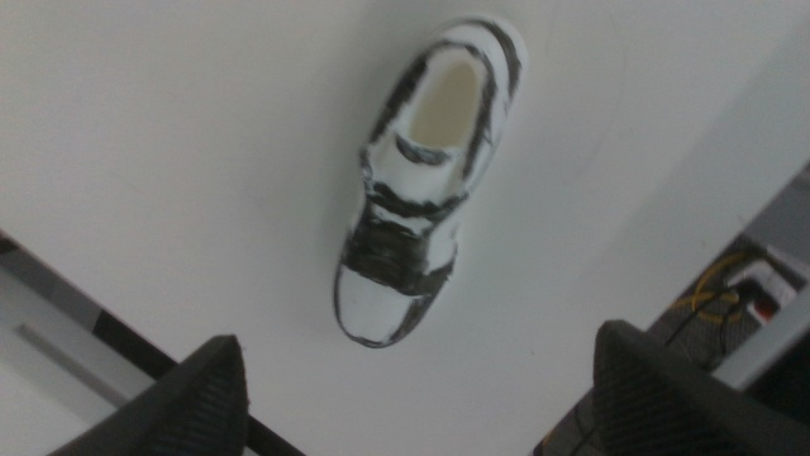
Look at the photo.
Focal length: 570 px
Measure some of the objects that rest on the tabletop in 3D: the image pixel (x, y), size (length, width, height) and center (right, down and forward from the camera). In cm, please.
black and white shoe: [434, 138]; [15.9, 4.8, 7.2]; [0.7, -1.3, 25.8] cm

